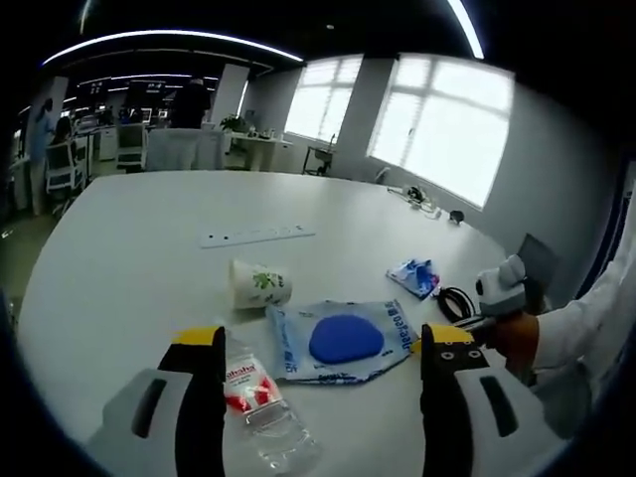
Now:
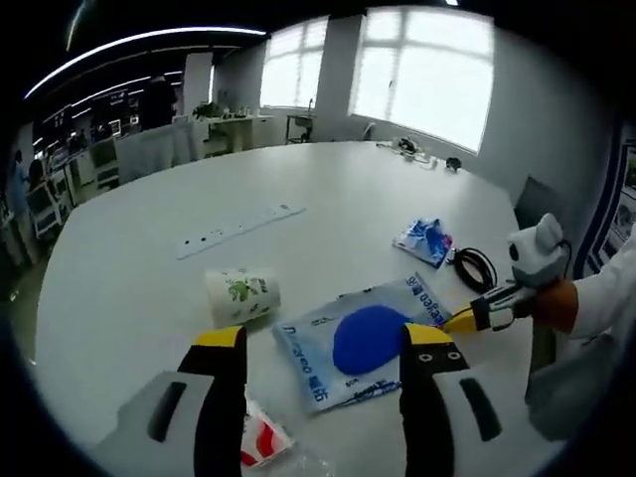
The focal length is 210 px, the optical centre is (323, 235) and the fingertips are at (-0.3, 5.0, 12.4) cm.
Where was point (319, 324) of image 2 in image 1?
[306, 316]
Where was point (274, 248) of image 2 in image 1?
[286, 259]
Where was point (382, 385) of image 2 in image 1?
[344, 376]
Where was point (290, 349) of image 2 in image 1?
[277, 326]
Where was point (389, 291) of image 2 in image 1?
[367, 308]
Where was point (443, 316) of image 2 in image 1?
[411, 337]
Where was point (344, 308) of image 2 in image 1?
[326, 311]
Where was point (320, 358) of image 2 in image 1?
[298, 341]
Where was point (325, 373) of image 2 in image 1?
[299, 352]
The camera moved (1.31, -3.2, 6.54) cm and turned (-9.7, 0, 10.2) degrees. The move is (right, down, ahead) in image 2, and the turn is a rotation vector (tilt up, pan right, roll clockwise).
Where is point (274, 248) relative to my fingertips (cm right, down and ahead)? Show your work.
In image 1: (286, 259)
Lens distortion: small
Corrected for the turn = (286, 259) rotated by (9.7, 0, -10.2) degrees = (288, 230)
Parallax in y = 230 − 248 = -18 px
Pixels from centre = 230 − 235 = -5 px
Depth = (focal length × move down − pixels from centre × move ahead) ÷ parallax = (210 × (-3.2) − (-5) × 6.54) ÷ (-18) = (-672 − (-32.7)) ÷ (-18) = -639.3 ÷ (-18) = 35.5 cm
Right of the camera ≈ -8.5 cm
Down from the camera ≈ 2.3 cm
Offset = (right, down, depth) − fingertips = (-8.5, 2.3, 35.5) − (-0.3, 5.0, 12.4) = (-8.2, -2.7, 23.1) cm
Would closing now pinch that exact spot? no
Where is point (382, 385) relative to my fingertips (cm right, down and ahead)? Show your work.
In image 1: (344, 376)
Lens distortion: too large to triangulate
Depth ≈ 17.6 cm
Right of the camera ≈ 6.2 cm
Down from the camera ≈ 16.0 cm
Offset = (right, down, depth) − fingertips = (6.2, 16.0, 17.6) − (-0.3, 5.0, 12.4) = (6.5, 11.0, 5.2) cm
Would closing now pinch that exact spot? no
